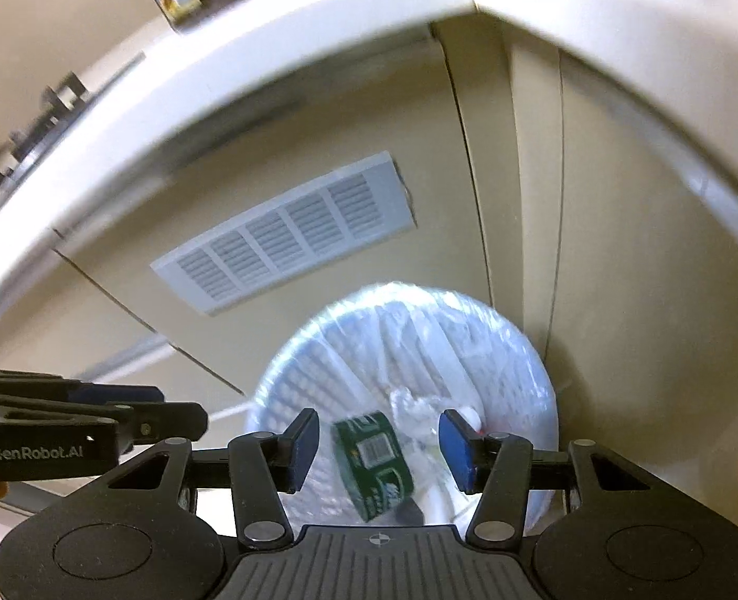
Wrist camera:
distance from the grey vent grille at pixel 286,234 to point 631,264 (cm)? Around 26.0 cm
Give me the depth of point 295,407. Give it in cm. Around 34.8 cm
